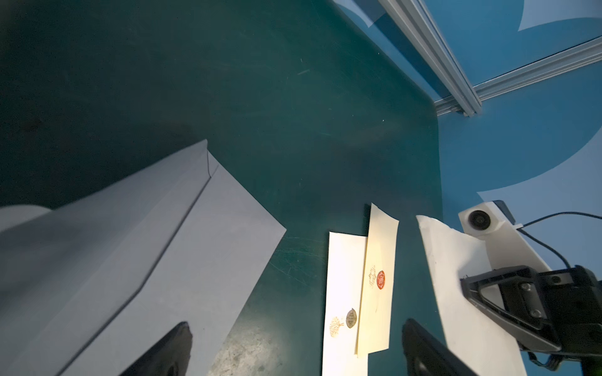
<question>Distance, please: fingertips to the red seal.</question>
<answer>31.2 centimeters</answer>
